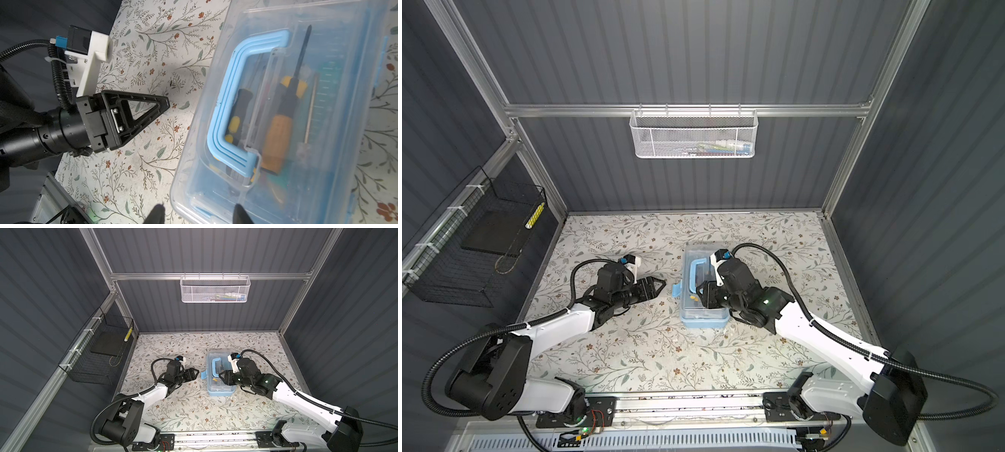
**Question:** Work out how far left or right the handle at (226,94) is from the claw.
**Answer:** 3 cm to the right

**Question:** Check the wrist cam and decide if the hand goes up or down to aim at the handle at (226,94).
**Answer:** Up

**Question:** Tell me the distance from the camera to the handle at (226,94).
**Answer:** ~17 cm

